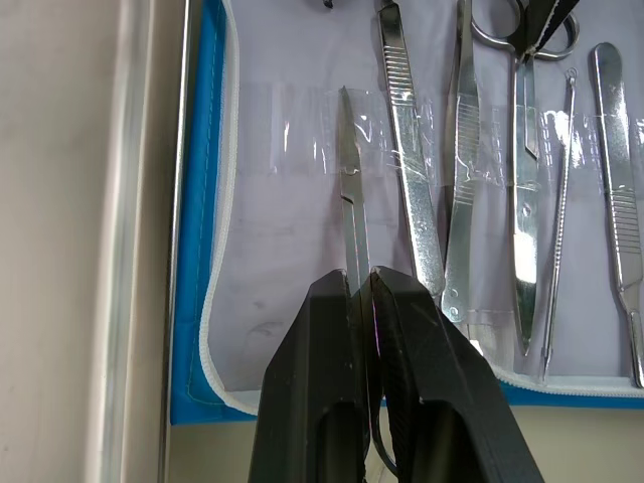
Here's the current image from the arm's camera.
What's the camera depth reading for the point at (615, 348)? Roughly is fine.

0.14 m.

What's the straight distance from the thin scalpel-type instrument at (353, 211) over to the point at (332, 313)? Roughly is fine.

0.06 m.

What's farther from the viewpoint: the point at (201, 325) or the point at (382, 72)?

The point at (382, 72).

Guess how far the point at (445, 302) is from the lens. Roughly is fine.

0.13 m.

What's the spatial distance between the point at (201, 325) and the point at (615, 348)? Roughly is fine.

0.14 m.

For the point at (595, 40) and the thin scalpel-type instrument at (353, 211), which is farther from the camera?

The point at (595, 40).

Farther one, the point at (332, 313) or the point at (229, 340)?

The point at (229, 340).

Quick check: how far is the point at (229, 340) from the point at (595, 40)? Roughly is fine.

0.18 m.

